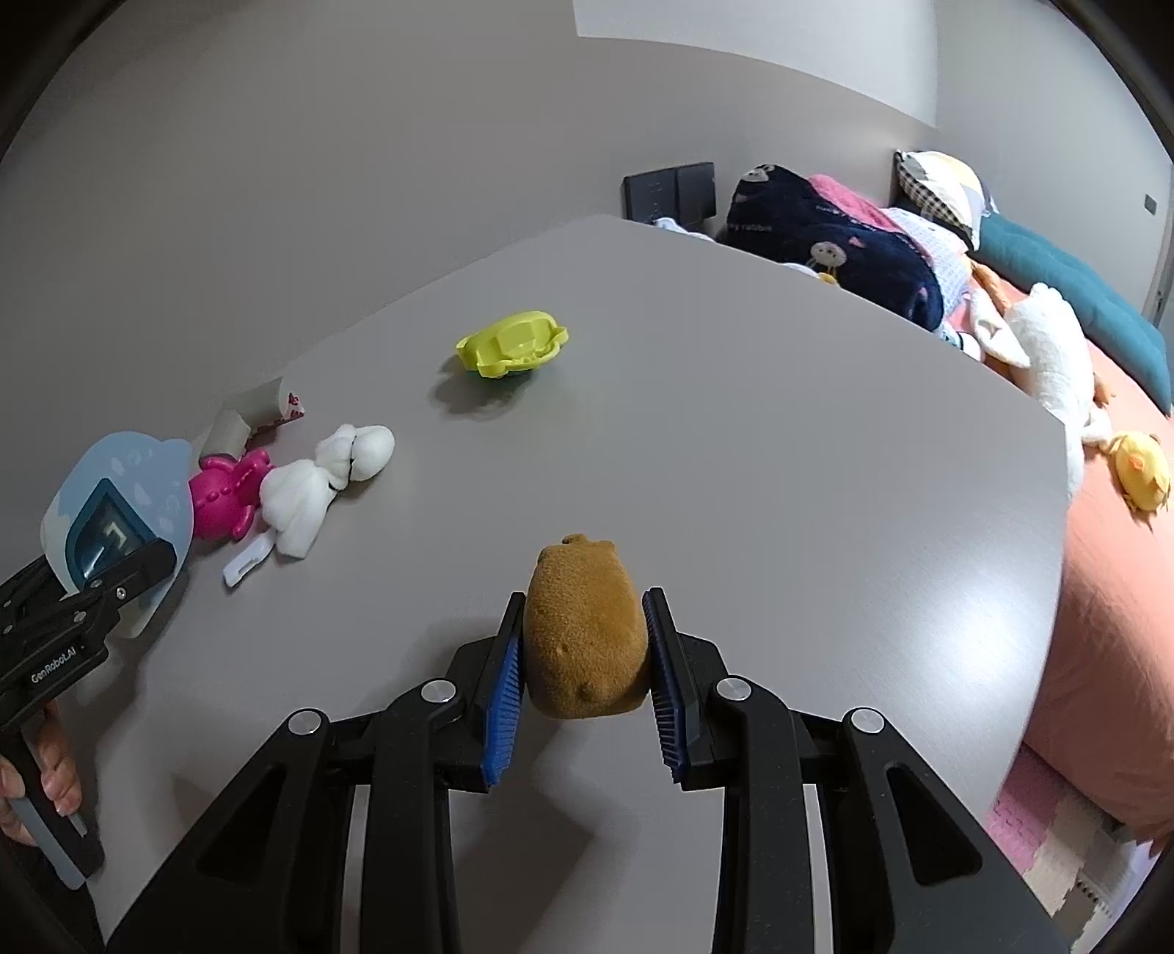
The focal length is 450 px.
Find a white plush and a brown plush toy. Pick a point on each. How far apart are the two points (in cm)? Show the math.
White plush: pixel (322, 487), depth: about 18.1 cm
Brown plush toy: pixel (587, 630), depth: about 9.2 cm
Difference across the image: about 12.5 cm
Depth difference = 18.1 - 9.2 = 8.9 cm
Straight-line distance = sqrt(difference across the image^2 + depth difference^2) = sqrt(12.5^2 + 8.9^2) = 15.3 cm
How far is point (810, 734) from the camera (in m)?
0.067
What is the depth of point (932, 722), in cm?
10.9
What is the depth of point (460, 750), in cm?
6.5
